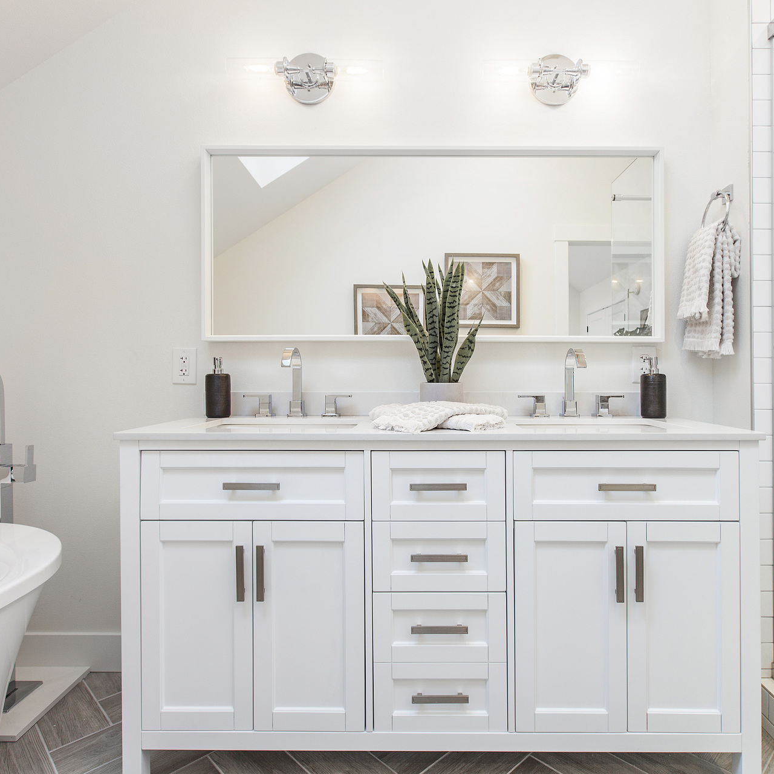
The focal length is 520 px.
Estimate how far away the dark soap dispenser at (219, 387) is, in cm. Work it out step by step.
Endpoints: (217, 356), (217, 417)
True size ≈ 20.5 cm
Size in the image = 417 - 356 = 61 px
Depth = focal length * true size / size in the image = 520 * 20.5 / 61 = 174.8 cm
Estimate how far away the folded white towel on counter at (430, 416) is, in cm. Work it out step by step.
Endpoints: (373, 419), (507, 413)
True size ≈ 36.3 cm
Size in the image = sqrt((507 - 373)^2 + (419 - 413)^2) = 134 px
Depth = focal length * true size / size in the image = 520 * 36.3 / 134 = 140.9 cm
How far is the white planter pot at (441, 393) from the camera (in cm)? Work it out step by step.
Endpoints: (419, 392), (463, 392)
True size ≈ 14.0 cm
Size in the image = 463 - 419 = 44 px
Depth = focal length * true size / size in the image = 520 * 14.0 / 44 = 165.5 cm
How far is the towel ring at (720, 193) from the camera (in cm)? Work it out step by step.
Endpoints: (733, 185), (702, 226)
True size ≈ 17.3 cm
Size in the image = sqrt((733 - 702)^2 + (226 - 185)^2) = 51 px
Depth = focal length * true size / size in the image = 520 * 17.3 / 51 = 176.4 cm
